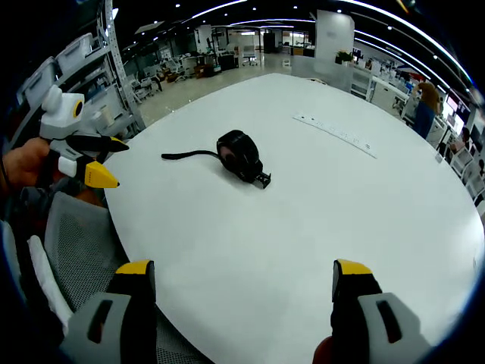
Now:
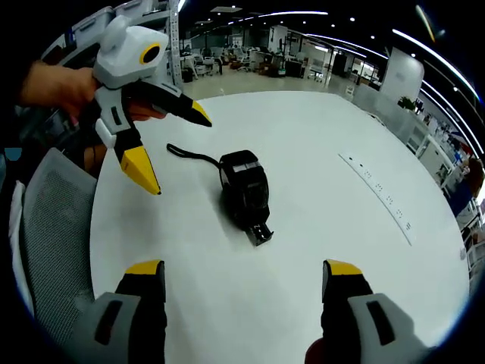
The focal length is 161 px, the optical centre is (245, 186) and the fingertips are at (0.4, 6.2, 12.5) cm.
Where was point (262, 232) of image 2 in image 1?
[263, 177]
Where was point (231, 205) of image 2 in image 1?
[235, 170]
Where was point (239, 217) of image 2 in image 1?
[244, 174]
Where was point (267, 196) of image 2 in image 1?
[257, 154]
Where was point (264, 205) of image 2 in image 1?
[257, 160]
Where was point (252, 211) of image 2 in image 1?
[252, 165]
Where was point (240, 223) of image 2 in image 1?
[246, 178]
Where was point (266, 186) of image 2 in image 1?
[254, 147]
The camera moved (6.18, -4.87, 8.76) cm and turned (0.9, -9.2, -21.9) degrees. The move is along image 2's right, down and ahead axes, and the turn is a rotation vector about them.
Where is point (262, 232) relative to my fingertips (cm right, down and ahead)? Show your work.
Match in image 1: (263, 177)
Lens distortion: small
Without the rotation = (263, 177) rotated by (-0.9, 9.2, 21.9) degrees = (291, 192)
Disparity in y = 192 - 232 = -40 px
Pixels from centre = 192 - 186 = 6 px
Depth = (focal length * move down - pixels from centre * move ahead) / disparity = (161 * (-4.87) - 6 * 8.76) / (-40) = (-784.07 - 52.56) / (-40) = -836.63 / (-40) = 20.9 cm
Right of the camera ~ 2.4 cm
Down from the camera ~ 6.1 cm
Offset = (right, down, depth) - fingertips = (2.4, 6.1, 20.9) - (0.4, 6.2, 12.5) = (2.0, -0.1, 8.4) cm
If I closed now, would that point be between the fingertips? no
